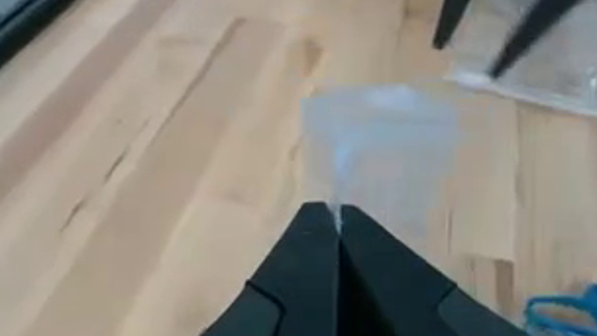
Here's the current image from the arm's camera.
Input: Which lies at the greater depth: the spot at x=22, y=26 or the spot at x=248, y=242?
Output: spot at x=22, y=26
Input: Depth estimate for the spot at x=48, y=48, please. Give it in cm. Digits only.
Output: 47.2
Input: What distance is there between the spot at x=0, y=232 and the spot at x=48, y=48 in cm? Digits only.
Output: 18.6
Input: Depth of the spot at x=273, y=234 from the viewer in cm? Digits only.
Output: 34.4
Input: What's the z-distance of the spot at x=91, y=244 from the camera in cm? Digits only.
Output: 33.5
